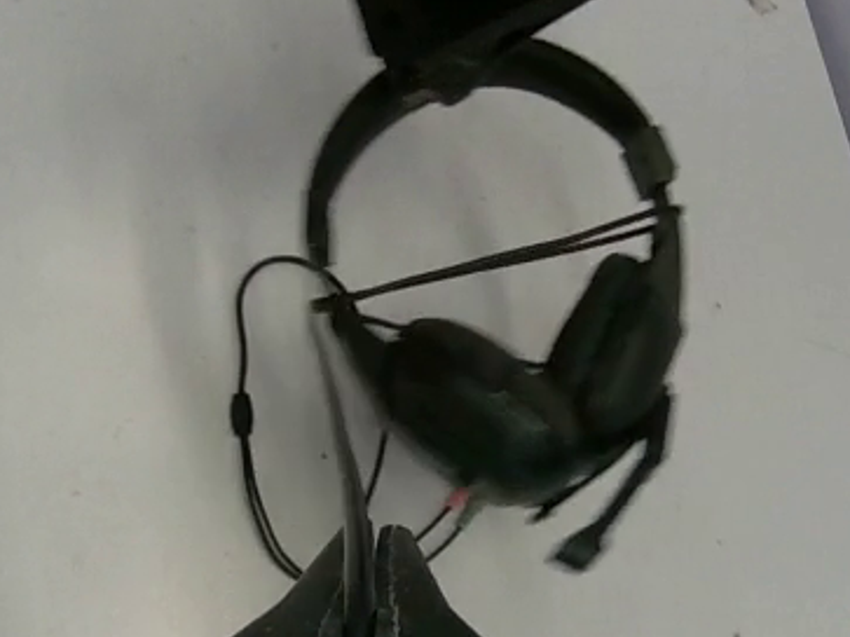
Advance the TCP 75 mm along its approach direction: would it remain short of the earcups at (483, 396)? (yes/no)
yes
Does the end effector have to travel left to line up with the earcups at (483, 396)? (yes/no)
no
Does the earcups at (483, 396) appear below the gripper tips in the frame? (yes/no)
no
